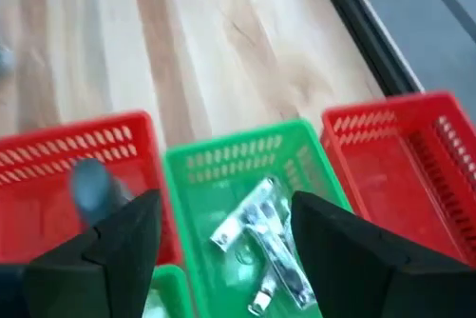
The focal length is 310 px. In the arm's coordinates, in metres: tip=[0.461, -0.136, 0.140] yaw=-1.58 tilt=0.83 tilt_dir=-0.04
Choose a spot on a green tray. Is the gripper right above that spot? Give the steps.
Green tray: pixel (217, 168)
Going straight down, the gripper lands at: (203, 256)
Offset right in the picture ≈ 0.009 m
Offset up in the picture ≈ 0.064 m
Picture right, in the arm's axes = (cos(yaw), sin(yaw)) = (cos(-1.58), sin(-1.58)) = (-0.009, -1.000)
Picture up, in the arm's axes = (-sin(yaw), cos(yaw)) = (1.000, -0.009)
Move = offset right × picture right + offset up × picture up = 0.009 × (-0.009, -1.000) + 0.064 × (1.000, -0.009) = (0.064, -0.010) m
Target = tip + move = (0.461, -0.136) + (0.064, -0.010) = (0.525, -0.146) m
Distance to move = √(0.064² + (-0.010)²) = 0.065 m
Lined up (within 0.02 m)? 0.065 ≥ 0.02, so no
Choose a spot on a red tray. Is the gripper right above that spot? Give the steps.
Red tray: pixel (410, 156)
Going straight down, the gripper lands at: (203, 256)
Offset right in the picture ≈ 0.189 m
Offset up in the picture ≈ 0.088 m
Picture right, in the arm's axes = (cos(yaw), sin(yaw)) = (cos(-1.58), sin(-1.58)) = (-0.009, -1.000)
Picture up, in the arm's axes = (-sin(yaw), cos(yaw)) = (1.000, -0.009)
Move = offset right × picture right + offset up × picture up = 0.189 × (-0.009, -1.000) + 0.088 × (1.000, -0.009) = (0.086, -0.190) m
Target = tip + move = (0.461, -0.136) + (0.086, -0.190) = (0.547, -0.326) m
Distance to move = √(0.086² + (-0.190)²) = 0.209 m
Lined up (within 0.02 m)? 0.209 ≥ 0.02, so no
